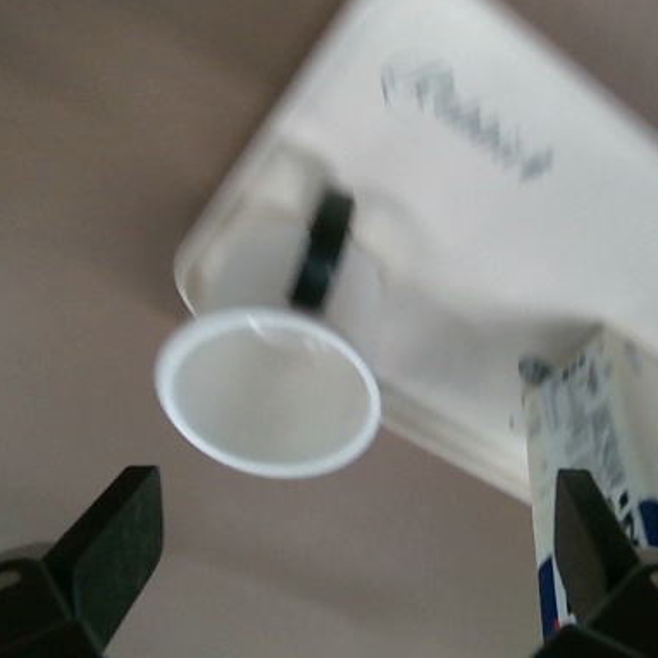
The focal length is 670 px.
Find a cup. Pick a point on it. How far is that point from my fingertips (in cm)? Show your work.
Where the fingertips would meet: pixel (358, 504), depth: about 16.4 cm
Cup: pixel (266, 381), depth: about 34.5 cm
Forward = object depth - fingertip depth = 34.5 - 16.4 = 18.1 cm
Right of the fingertips: about -5.9 cm
Down from the fingertips: about 0.5 cm
Total distance = sqrt(forward^2 + right^2 + down^2) = sqrt(18.1^2 + (-5.9)^2 + 0.5^2) = 19.0 cm
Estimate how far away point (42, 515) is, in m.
0.481
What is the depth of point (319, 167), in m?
0.320
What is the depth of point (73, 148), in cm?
32.2
